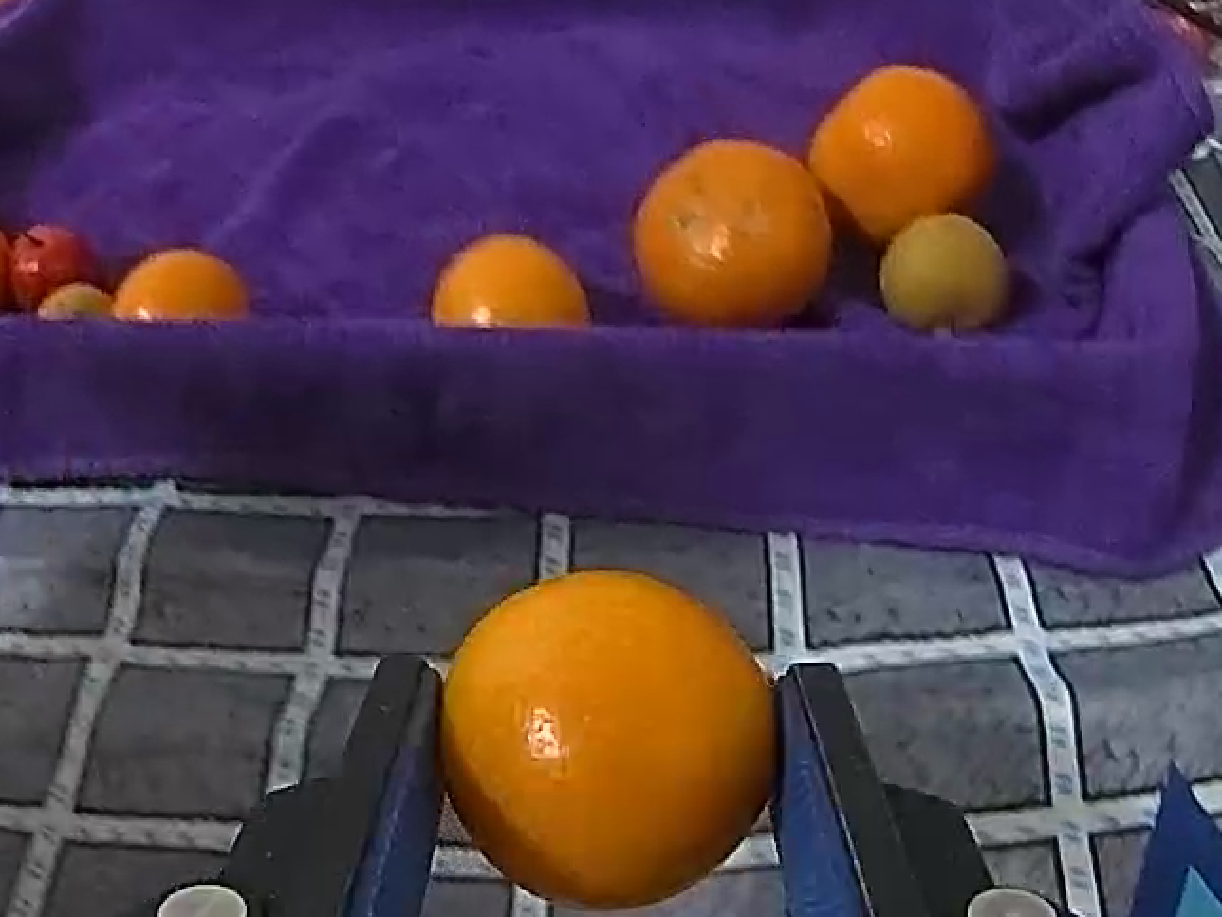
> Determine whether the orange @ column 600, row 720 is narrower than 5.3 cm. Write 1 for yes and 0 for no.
1
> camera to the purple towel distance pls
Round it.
33 cm
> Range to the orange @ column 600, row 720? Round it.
10 cm
